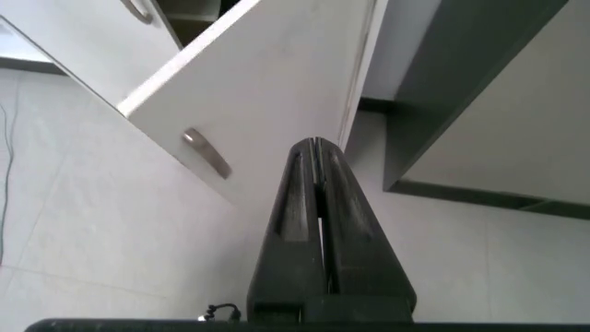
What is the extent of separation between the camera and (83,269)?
103.6cm

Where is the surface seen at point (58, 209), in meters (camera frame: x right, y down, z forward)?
(-0.849, 0.167, 1.087)

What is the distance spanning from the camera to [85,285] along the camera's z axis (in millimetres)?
1022

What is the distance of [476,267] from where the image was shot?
0.910m

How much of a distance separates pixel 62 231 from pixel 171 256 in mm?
426

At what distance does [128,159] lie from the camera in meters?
1.114

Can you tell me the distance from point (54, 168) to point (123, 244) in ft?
1.379

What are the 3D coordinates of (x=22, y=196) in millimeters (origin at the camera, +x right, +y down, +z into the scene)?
(-1004, 123, 1116)

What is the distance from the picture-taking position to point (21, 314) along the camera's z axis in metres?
1.018

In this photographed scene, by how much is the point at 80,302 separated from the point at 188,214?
0.465m

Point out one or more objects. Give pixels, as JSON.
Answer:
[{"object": "handle", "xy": [205, 151]}]

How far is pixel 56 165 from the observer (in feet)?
3.733

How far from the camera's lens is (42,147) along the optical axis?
117.1cm

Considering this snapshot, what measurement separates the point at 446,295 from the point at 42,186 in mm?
1448

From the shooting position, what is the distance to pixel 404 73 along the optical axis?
91.8 centimetres

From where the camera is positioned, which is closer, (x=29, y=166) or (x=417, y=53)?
(x=417, y=53)
